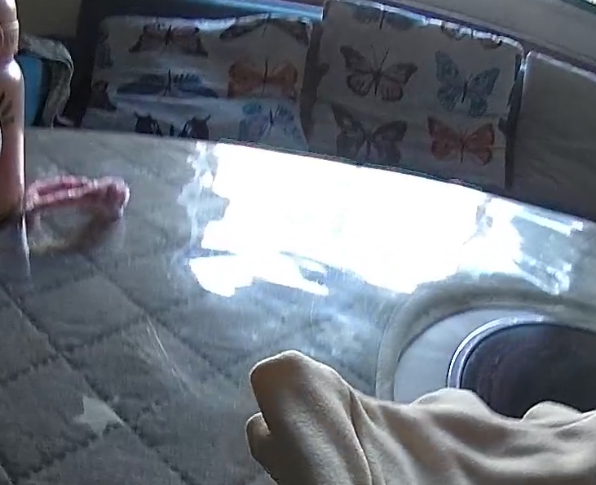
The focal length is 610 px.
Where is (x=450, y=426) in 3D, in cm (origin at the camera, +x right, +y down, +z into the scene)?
(5.3, 6.2, 19.8)

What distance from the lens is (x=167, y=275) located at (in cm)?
33.7

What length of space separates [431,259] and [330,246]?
7.3 centimetres

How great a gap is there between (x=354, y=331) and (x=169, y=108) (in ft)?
4.323

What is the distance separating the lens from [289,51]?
1.674 meters

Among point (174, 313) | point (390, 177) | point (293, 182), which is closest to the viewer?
point (174, 313)

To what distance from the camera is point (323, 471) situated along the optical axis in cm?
14.4

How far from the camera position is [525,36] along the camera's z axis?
7.972 feet

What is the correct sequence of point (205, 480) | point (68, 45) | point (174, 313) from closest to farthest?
point (205, 480)
point (174, 313)
point (68, 45)

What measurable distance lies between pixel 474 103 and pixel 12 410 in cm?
168.5

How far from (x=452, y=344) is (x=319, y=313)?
0.077 metres

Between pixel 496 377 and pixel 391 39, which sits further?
pixel 391 39

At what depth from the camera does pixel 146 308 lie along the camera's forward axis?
1.002 feet

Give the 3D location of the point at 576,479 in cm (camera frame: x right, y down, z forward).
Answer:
(9.1, 7.3, 17.0)

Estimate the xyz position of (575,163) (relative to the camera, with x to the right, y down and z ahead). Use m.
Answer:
(0.846, -0.280, 1.749)

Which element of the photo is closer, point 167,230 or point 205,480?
point 205,480

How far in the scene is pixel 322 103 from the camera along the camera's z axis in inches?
66.96

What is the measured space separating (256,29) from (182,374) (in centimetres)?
153.9

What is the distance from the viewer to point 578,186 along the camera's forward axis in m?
1.740

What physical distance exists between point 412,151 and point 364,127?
0.488 ft

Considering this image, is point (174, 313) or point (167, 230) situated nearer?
point (174, 313)

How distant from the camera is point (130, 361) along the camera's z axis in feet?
0.868

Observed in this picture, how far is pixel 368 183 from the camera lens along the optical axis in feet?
1.750
